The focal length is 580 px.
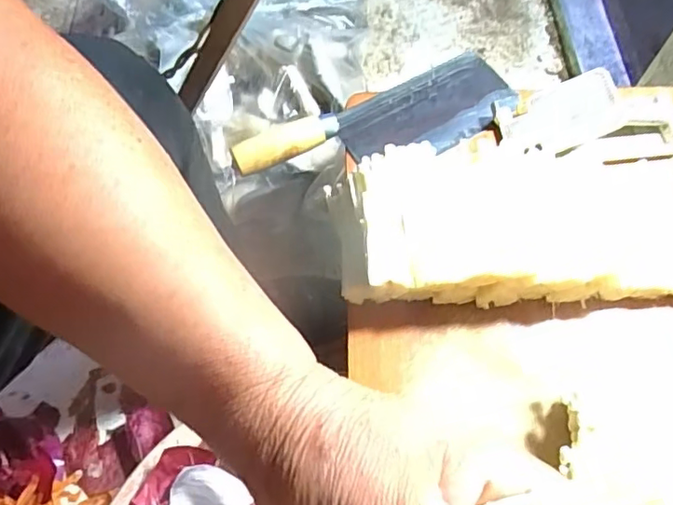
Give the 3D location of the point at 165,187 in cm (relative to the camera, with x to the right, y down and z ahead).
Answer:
(-6.5, -2.4, 22.0)

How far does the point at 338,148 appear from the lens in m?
0.668

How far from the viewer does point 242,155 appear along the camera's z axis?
0.515m

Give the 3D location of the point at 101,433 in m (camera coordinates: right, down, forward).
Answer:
(-0.267, 0.206, 0.661)

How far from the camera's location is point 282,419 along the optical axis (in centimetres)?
19.7

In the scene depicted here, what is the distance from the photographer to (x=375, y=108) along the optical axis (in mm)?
539

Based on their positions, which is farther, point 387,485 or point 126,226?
point 126,226

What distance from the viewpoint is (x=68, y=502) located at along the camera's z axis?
63.0 centimetres

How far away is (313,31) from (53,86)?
513 mm

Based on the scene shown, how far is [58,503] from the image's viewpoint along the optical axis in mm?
627

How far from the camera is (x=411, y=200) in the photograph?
1.440 feet

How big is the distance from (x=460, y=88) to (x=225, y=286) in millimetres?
414

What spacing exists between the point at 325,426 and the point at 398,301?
26.3 centimetres

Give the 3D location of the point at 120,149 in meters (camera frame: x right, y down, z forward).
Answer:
(-0.079, -0.038, 0.213)

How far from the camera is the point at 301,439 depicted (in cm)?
19.3

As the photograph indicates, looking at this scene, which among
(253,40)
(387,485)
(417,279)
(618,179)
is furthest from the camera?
(253,40)

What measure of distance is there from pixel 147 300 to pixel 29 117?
0.074m

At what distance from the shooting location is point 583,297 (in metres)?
0.440

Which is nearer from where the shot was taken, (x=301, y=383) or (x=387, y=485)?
(x=387, y=485)

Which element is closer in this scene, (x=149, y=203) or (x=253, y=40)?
(x=149, y=203)

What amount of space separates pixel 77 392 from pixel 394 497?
0.614m

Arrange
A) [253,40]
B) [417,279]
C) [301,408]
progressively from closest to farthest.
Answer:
[301,408] < [417,279] < [253,40]

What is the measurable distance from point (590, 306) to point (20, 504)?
23.63 inches
